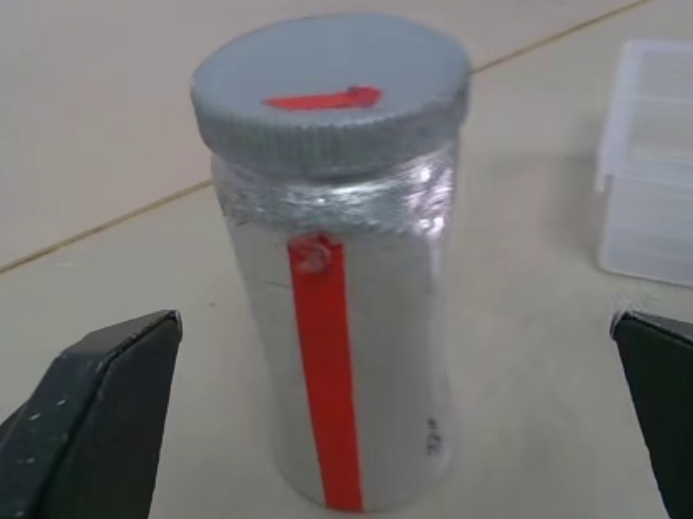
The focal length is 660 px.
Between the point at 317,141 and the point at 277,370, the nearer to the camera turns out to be the point at 317,141.
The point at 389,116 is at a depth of 4 inches.
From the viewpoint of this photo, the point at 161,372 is 4 inches away.
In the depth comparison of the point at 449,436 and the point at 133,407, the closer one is the point at 133,407.
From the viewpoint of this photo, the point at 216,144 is 4 inches away.
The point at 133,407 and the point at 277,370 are 2 inches apart.
